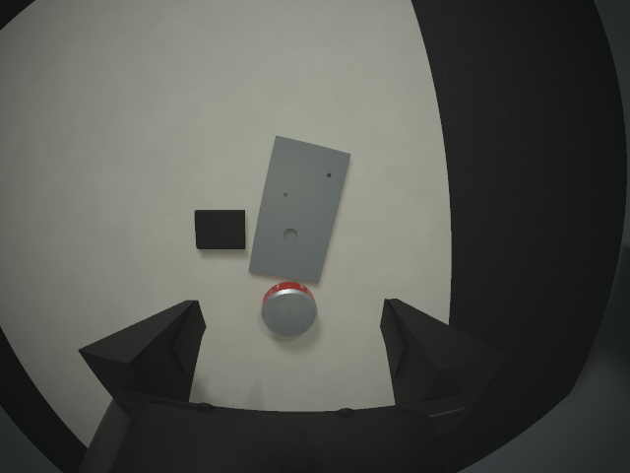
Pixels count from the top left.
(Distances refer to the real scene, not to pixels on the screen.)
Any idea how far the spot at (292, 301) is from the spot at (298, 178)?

around 17.5 cm

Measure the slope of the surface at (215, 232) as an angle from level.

around 0°

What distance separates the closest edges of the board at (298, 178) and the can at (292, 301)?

around 0.6 cm

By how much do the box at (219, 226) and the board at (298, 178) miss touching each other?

around 1.0 cm

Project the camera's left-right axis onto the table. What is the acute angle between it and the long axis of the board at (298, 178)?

around 77°

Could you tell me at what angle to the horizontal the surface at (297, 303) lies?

around 0°

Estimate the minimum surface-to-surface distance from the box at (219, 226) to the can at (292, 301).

around 7.3 cm

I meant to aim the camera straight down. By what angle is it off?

around 17°

